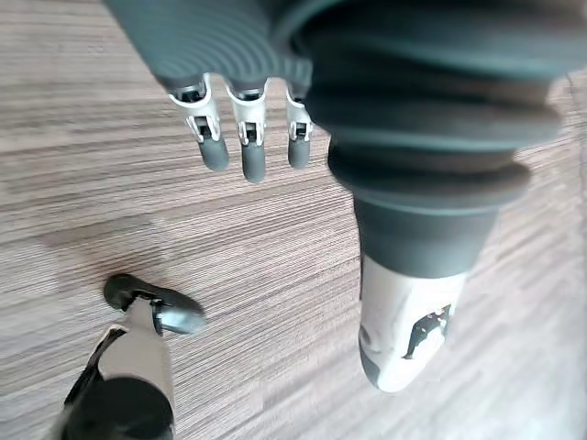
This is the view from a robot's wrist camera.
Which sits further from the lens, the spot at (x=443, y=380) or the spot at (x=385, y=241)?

The spot at (x=443, y=380).

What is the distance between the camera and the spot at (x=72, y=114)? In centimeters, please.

41.7 cm.

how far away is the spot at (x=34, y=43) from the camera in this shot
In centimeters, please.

37.9 cm.

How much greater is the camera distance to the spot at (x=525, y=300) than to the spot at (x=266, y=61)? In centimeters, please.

134.7 cm.

